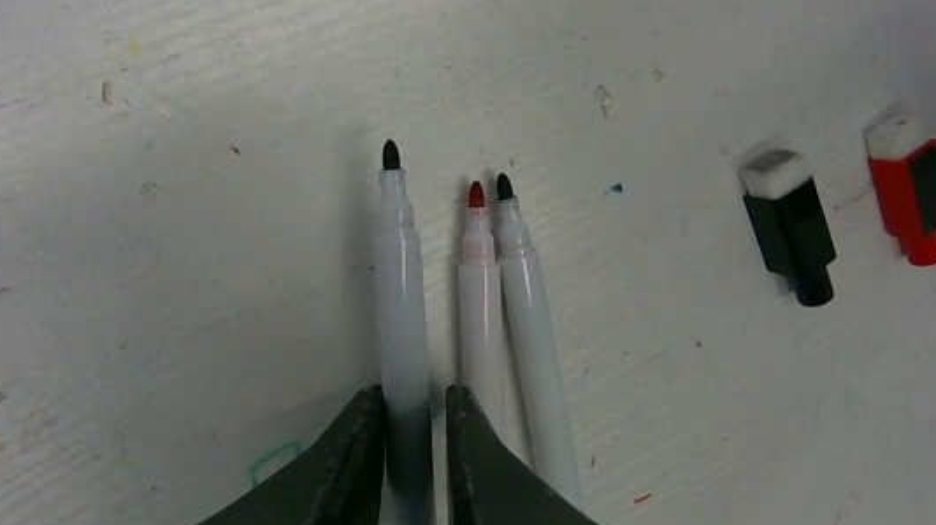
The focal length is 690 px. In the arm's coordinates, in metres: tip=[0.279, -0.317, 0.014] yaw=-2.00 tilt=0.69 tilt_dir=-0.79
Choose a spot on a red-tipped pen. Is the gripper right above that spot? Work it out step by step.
Red-tipped pen: at (480, 299)
Going straight down, the gripper lands at: (424, 397)
Gap right in the picture ≈ 0.013 m
Gap up in the picture ≈ 0.020 m
Picture right, in the arm's axes = (cos(yaw), sin(yaw)) = (cos(-2.00), sin(-2.00)) = (-0.416, -0.909)
Picture up, in the arm's axes = (-sin(yaw), cos(yaw)) = (0.909, -0.416)
Move = gap right × picture right + gap up × picture up = 0.013 × (-0.416, -0.909) + 0.020 × (0.909, -0.416) = (0.013, -0.020) m
New position = tip + move = (0.279, -0.317) + (0.013, -0.020) = (0.292, -0.337) m
Distance to move = √(0.013² + (-0.020)²) = 0.024 m
Lined up (within 0.02 m)? 0.024 ≥ 0.02, so no
